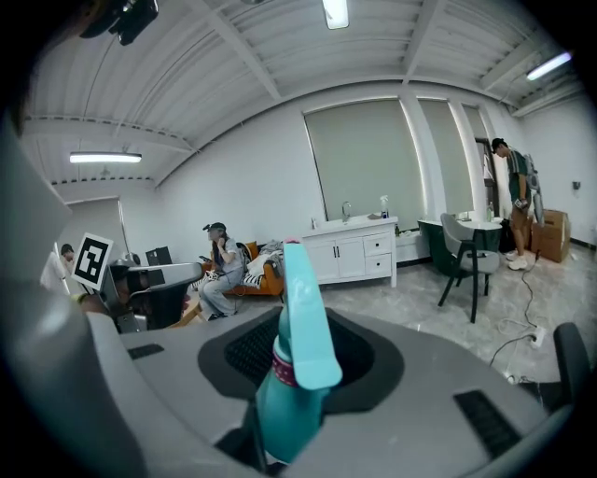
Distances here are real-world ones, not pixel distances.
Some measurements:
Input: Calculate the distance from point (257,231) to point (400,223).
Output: about 223 cm
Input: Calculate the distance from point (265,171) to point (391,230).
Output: about 188 cm
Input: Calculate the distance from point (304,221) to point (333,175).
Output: about 80 cm
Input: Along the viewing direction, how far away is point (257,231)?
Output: about 221 cm
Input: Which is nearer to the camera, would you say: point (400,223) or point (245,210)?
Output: point (400,223)
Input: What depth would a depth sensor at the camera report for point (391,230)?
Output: about 130 cm
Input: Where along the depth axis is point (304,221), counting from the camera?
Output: about 200 cm
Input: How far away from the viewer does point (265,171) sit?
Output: about 200 cm
